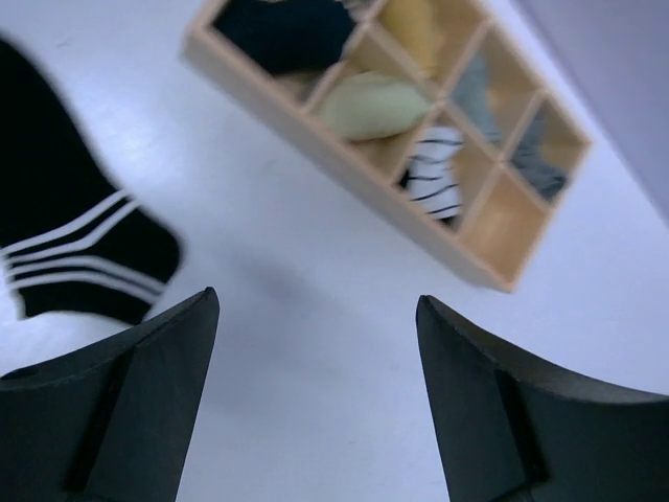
Distance (the wooden box at (345,181), the surface at (137,55)): 163 mm
depth to the wooden box at (345,181): 317 mm
range delta the surface at (241,290) minus the surface at (466,324): 197 mm
camera range to the surface at (280,140): 305 mm
lens-to-surface at (116,310) distance: 273 mm
